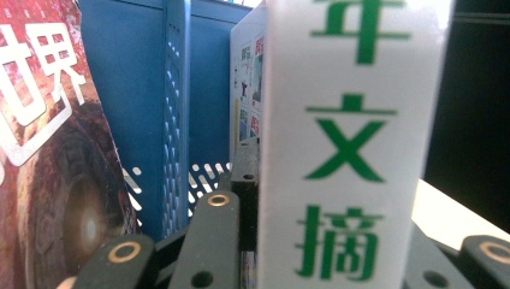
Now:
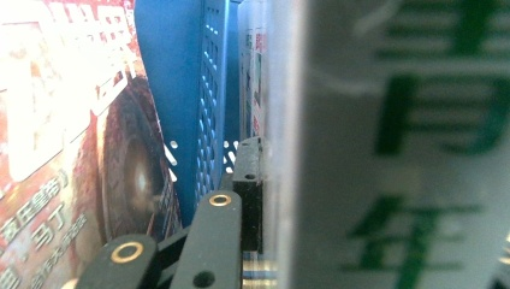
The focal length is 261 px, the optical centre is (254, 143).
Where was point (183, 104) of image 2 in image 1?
[145, 127]
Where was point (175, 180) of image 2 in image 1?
[139, 208]
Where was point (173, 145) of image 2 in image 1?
[136, 171]
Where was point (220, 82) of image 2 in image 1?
[183, 109]
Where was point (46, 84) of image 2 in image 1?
out of view
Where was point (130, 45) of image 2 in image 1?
[76, 66]
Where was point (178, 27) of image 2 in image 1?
[137, 43]
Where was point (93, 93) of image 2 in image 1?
[13, 137]
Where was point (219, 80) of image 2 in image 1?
[182, 106]
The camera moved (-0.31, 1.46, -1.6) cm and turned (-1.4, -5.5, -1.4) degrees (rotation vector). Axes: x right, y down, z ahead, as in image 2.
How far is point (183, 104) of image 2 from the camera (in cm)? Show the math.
Match in image 1: (145, 127)
Lens distortion: small
Corrected for the turn = (145, 127) rotated by (1.4, 5.5, 1.4) degrees = (174, 119)
Disparity in y = 119 - 104 = 15 px
Pixels from centre = 119 - 143 = -24 px
Depth = (focal length * move down - pixels from centre * move ahead) / disparity = (261 * 1.46 - (-24) * (-1.6)) / 15 = (381.06 - 38.4) / 15 = 342.66 / 15 = 22.8 cm
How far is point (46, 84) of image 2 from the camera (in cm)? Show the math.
Match in image 1: out of view, so can't triangulate
Estimated depth: about 7.6 cm
